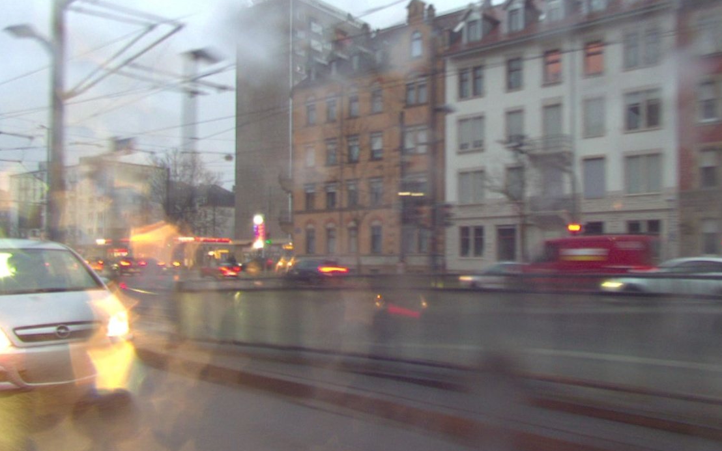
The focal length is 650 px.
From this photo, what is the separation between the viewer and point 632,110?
36370mm

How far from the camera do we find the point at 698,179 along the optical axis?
3369cm

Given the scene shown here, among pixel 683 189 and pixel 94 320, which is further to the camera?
pixel 683 189

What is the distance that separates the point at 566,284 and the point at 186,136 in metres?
15.4

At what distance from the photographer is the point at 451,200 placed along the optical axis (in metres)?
43.9

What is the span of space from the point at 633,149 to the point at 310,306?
24074 mm

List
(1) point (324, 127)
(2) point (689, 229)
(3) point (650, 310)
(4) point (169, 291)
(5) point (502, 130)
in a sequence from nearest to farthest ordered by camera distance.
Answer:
(4) point (169, 291), (3) point (650, 310), (2) point (689, 229), (5) point (502, 130), (1) point (324, 127)

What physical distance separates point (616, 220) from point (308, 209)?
25.7m

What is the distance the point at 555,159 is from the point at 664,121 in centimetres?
656

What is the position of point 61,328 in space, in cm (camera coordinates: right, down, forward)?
(-313, 105, 692)

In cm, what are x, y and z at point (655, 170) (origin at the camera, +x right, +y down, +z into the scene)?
(1631, -297, 3536)

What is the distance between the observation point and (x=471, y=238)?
4285 centimetres

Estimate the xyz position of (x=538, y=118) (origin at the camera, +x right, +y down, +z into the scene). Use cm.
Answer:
(1104, -643, 3994)

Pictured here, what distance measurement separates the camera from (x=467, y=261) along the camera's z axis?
43.0m

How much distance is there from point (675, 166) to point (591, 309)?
2135cm

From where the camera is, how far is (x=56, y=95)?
48.0ft

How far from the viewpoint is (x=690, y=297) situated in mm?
16503

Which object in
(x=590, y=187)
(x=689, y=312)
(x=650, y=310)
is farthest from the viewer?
(x=590, y=187)

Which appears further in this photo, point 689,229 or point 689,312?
point 689,229

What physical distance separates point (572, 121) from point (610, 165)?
357cm

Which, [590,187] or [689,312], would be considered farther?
[590,187]

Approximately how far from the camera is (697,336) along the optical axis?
4.36 meters

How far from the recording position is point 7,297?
22.6ft
